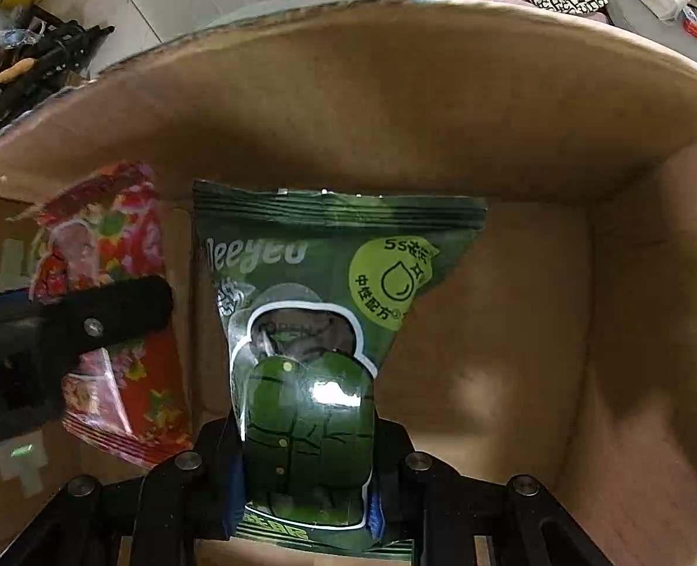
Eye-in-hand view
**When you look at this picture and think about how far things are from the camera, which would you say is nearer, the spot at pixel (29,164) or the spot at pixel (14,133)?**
the spot at pixel (14,133)

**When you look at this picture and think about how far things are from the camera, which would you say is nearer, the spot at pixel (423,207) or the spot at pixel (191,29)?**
the spot at pixel (423,207)

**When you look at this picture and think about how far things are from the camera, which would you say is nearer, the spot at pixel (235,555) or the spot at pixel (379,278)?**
the spot at pixel (379,278)

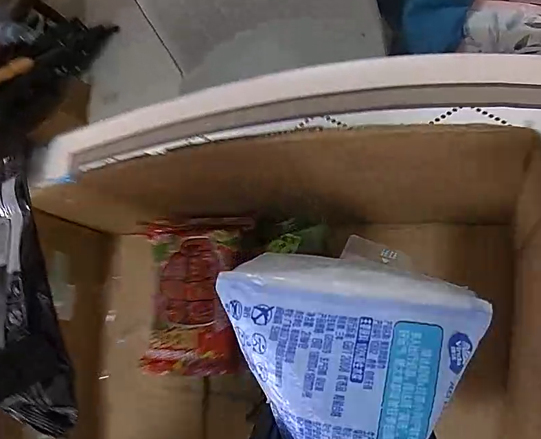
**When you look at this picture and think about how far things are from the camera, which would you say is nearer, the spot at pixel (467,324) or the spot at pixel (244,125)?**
the spot at pixel (467,324)

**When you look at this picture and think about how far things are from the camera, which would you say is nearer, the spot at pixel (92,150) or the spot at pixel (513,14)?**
the spot at pixel (92,150)

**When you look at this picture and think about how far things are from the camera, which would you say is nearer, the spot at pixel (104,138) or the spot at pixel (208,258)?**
the spot at pixel (208,258)

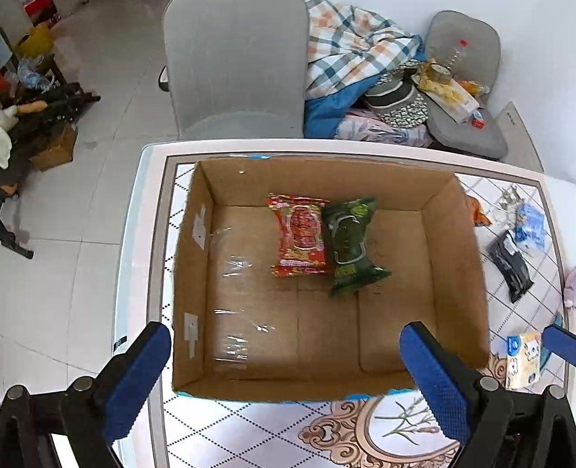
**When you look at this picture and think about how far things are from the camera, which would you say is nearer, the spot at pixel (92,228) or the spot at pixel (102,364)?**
the spot at pixel (102,364)

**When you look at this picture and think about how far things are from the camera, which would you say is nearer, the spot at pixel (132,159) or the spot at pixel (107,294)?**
the spot at pixel (107,294)

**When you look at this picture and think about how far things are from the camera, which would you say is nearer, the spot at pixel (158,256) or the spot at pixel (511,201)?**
the spot at pixel (158,256)

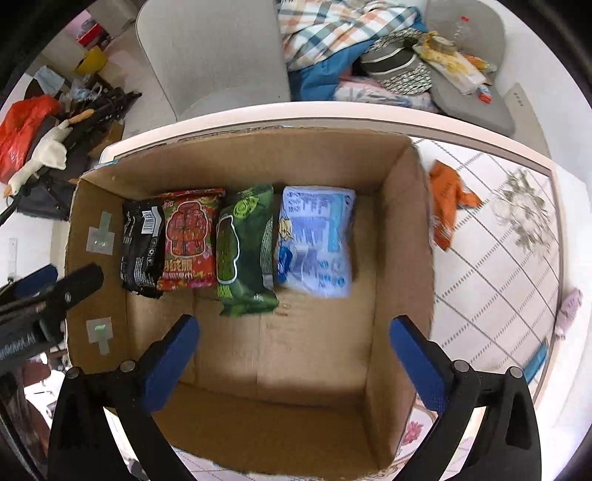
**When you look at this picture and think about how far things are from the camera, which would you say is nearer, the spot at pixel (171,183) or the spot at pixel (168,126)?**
the spot at pixel (171,183)

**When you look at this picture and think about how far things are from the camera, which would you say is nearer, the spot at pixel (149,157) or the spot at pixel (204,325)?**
the spot at pixel (149,157)

